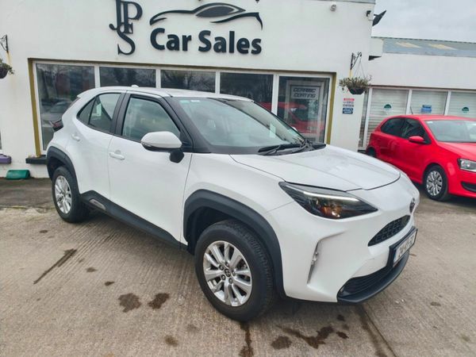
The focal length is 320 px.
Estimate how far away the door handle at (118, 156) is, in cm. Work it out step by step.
Endpoints: (109, 153), (125, 158)
Real span ≈ 14.8 cm
Apparent span = √((125 - 109)² + (158 - 153)²) = 17 px
Depth = focal length · real span / apparent span = 320 · 14.8 / 17 = 278.6 cm
